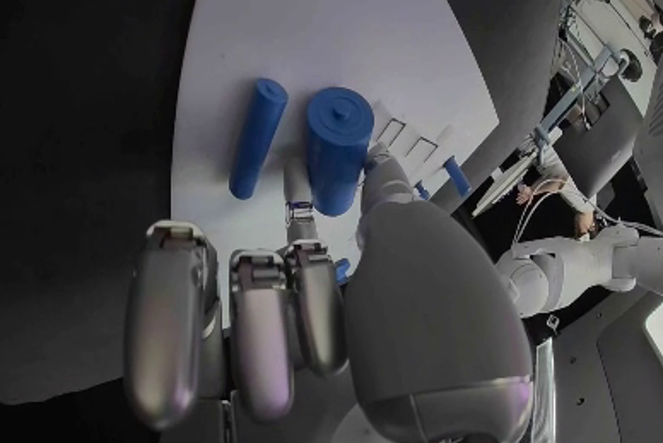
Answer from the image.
Operator: How long is the thinner pin at its longest point?
Robot: 5.1cm
Operator: Report the depth value at the thinner pin.
Robot: 9.0cm
